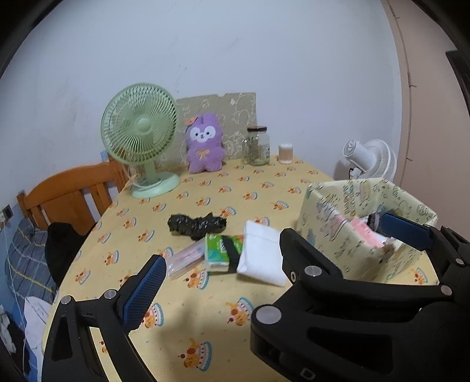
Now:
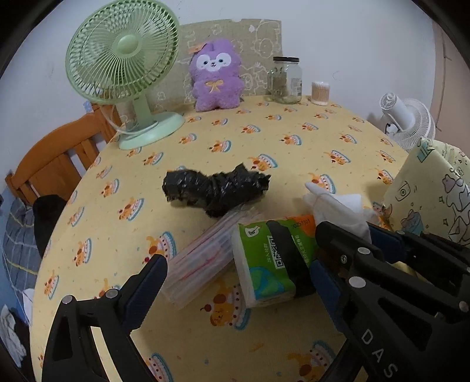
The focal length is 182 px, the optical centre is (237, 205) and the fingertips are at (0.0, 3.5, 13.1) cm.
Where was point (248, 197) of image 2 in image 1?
[213, 229]
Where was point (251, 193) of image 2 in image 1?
[214, 228]
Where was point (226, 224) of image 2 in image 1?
[200, 242]
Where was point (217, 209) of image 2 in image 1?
[197, 236]
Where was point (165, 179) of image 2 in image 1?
[170, 218]
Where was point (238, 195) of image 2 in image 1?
[207, 228]
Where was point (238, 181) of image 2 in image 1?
[208, 221]
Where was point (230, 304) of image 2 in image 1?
[198, 277]
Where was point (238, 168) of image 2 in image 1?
[208, 215]
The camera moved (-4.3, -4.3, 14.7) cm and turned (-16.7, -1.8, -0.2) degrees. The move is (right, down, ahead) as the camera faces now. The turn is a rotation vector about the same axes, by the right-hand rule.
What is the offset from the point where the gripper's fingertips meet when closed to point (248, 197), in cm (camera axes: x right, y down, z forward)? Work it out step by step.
Match in image 1: (213, 229)
Lens distortion: small
Without the rotation = (213, 229) rotated by (16.7, 1.8, 0.2) degrees = (219, 175)
Disparity in x = 219 - 248 = -29 px
Pixels from centre = 219 - 237 = -18 px
Depth = (focal length * move right - pixels from centre * move ahead) / disparity = (182 * (-4.3) - (-18) * 14.7) / (-29) = (-782.6 - (-264.6)) / (-29) = -518 / (-29) = 17.9 cm
Right of the camera = (x - centre x) * depth / focal length = (248 - 237) * 17.9 / 182 = 1.1 cm
Down from the camera = (y - centre y) * depth / focal length = (197 - 205) * 17.9 / 182 = -0.8 cm
Offset = (right, down, depth) - fingertips = (1.1, -0.8, 17.9) - (0.0, 3.5, 13.1) = (1.1, -4.3, 4.8) cm
Between the fingers? no
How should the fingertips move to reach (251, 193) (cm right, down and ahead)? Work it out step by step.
Match in image 1: (214, 228)
Lens distortion: small
Without the rotation = (214, 228) rotated by (16.7, 1.8, 0.2) degrees = (220, 174)
Disparity in x = 220 - 251 = -31 px
Pixels from centre = 220 - 237 = -17 px
Depth = (focal length * move right - pixels from centre * move ahead) / disparity = (182 * (-4.3) - (-17) * 14.7) / (-31) = (-782.6 - (-249.9)) / (-31) = -532.7 / (-31) = 17.2 cm
Right of the camera = (x - centre x) * depth / focal length = (251 - 237) * 17.2 / 182 = 1.3 cm
Down from the camera = (y - centre y) * depth / focal length = (193 - 205) * 17.2 / 182 = -1.1 cm
Offset = (right, down, depth) - fingertips = (1.3, -1.1, 17.2) - (0.0, 3.5, 13.1) = (1.3, -4.6, 4.1) cm
Between the fingers? no
